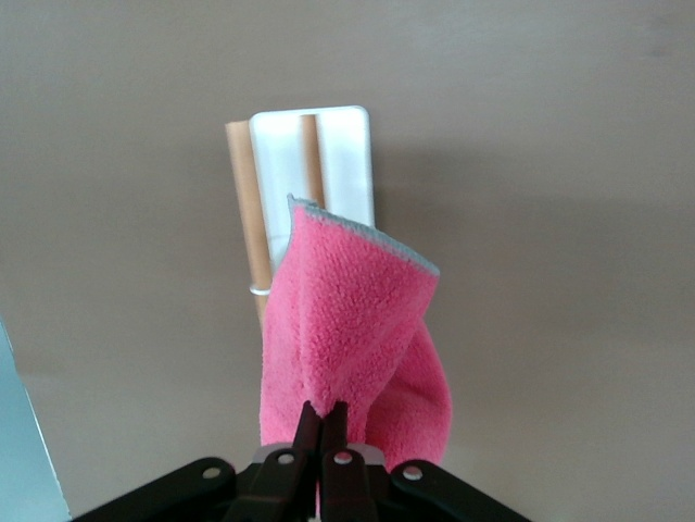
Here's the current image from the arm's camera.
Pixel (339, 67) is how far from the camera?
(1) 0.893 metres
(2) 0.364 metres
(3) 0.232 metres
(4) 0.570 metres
(2) 0.364 metres

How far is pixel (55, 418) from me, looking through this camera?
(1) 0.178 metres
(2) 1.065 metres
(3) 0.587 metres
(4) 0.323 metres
(3) 0.587 metres

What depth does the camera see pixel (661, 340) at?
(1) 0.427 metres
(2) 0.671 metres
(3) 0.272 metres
(1) 0.427 metres

